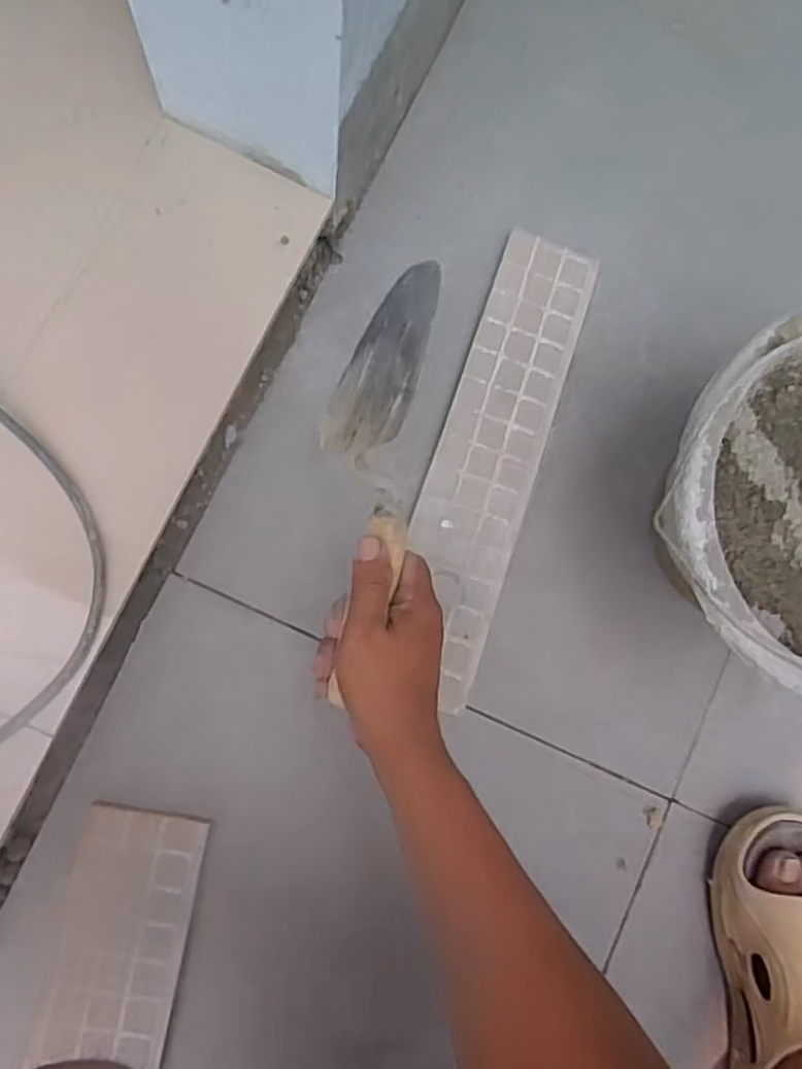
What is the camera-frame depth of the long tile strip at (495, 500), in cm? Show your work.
Edge pixels: (581, 254), (439, 709)
Actual span across the view ≈ 36.6 cm
Apparent span = sqrt((581 - 439)^2 + (709 - 254)^2) = 477 px
Focal length ≈ 680 px
Depth = focal length * actual span / apparent span = 680 * 36.6 / 477 = 52.2 cm
